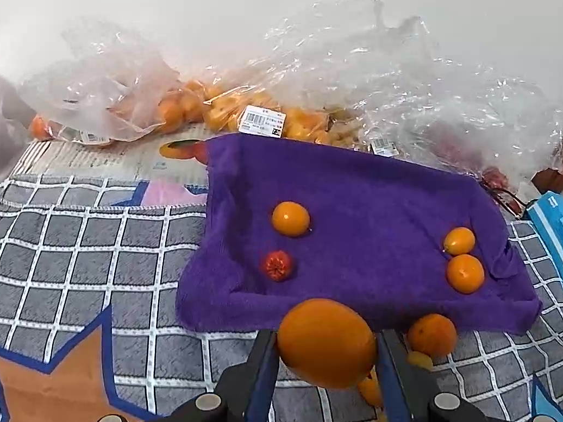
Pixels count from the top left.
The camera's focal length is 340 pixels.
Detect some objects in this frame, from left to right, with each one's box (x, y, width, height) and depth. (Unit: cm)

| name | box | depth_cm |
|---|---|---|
| clear plastic bag | [20, 20, 159, 121] | 22.2 |
| purple towel | [177, 134, 363, 200] | 33.7 |
| red fruit | [262, 250, 32, 32] | 26.5 |

